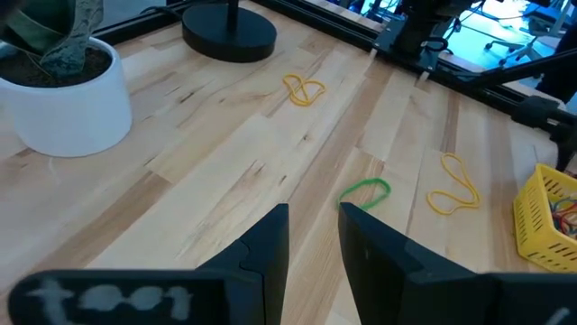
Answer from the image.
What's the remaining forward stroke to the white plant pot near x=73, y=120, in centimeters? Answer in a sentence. The approach-axis offset between the TCP and the white plant pot near x=73, y=120 is 14.8 centimeters.
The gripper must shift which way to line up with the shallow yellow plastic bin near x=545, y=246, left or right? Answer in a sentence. To bring the tool in line with the shallow yellow plastic bin near x=545, y=246, nudge it right.
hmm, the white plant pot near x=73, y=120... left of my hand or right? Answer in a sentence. In the photo, the white plant pot near x=73, y=120 is found to the left of the gripper.
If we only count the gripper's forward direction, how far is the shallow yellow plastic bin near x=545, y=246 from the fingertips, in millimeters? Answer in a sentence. Ignoring sideways offset, the shallow yellow plastic bin near x=545, y=246 is ahead of the fingertips along the gripper's axis by 147 millimeters.
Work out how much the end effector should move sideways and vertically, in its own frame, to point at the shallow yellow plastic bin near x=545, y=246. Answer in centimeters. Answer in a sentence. In the gripper frame, pointing the fingers straight at the shallow yellow plastic bin near x=545, y=246 calls for a shift of 24.3 centimeters right and 11.9 centimeters down.
